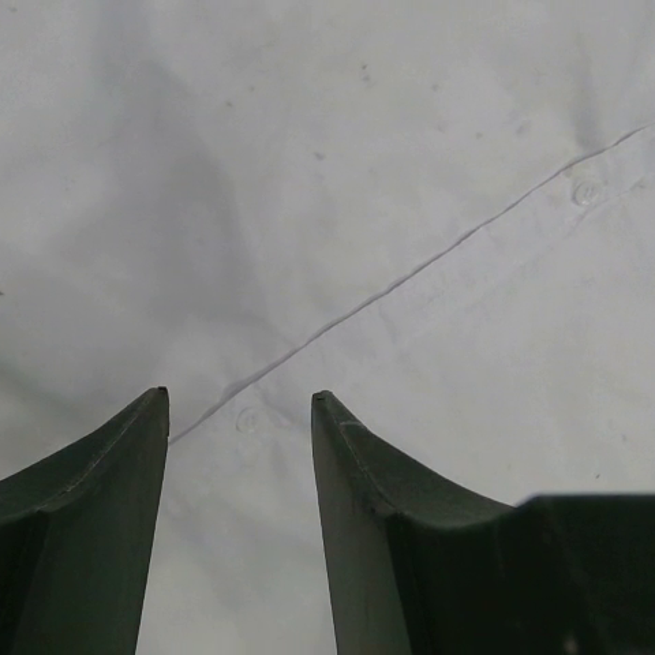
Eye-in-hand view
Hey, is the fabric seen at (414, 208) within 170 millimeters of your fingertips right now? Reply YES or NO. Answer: YES.
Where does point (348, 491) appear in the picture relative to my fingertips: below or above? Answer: Below.
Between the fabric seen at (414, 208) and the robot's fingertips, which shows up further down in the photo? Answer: The robot's fingertips.
